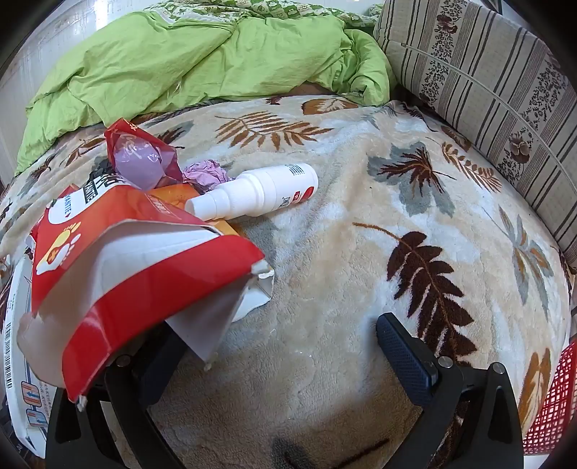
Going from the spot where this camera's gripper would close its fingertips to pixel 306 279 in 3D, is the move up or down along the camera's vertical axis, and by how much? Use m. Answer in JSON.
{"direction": "up", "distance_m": 0.020}

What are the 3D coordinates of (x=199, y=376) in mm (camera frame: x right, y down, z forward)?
(-39, 59, 86)

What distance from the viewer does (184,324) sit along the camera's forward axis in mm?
61

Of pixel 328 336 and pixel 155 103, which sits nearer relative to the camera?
pixel 328 336

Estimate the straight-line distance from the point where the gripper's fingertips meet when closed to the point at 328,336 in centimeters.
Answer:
3.5

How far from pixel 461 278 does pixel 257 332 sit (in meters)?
0.143

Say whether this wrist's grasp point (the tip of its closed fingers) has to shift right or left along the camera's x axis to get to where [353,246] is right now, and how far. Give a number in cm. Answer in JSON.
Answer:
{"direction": "right", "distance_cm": 4.4}

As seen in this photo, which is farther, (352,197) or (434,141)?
(434,141)

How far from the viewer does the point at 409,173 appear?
0.206m

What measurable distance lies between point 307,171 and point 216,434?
0.547 feet

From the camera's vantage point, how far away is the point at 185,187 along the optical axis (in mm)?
138

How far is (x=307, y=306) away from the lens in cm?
11.2

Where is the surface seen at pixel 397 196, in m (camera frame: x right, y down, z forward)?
(0.102, -0.048, 0.178)

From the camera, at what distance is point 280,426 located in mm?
73

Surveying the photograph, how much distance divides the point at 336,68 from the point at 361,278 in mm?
563

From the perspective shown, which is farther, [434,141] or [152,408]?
[434,141]

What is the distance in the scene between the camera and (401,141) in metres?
0.261

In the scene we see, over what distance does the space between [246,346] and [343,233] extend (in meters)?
0.094

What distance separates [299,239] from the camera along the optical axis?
142 mm

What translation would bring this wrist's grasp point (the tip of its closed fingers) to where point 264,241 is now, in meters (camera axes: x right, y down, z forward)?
(-0.014, -0.041, 0.012)

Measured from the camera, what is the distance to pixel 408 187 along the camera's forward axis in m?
0.189

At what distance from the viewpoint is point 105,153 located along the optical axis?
0.225 metres

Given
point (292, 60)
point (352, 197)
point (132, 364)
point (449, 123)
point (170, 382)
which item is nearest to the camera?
point (132, 364)

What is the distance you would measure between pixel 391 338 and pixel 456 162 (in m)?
0.335

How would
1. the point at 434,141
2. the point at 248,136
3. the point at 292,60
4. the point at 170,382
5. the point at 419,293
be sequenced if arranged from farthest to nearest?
the point at 292,60, the point at 434,141, the point at 248,136, the point at 419,293, the point at 170,382

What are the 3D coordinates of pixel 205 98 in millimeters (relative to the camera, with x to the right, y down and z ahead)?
(-163, -312, 361)

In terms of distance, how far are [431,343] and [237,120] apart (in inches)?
13.38
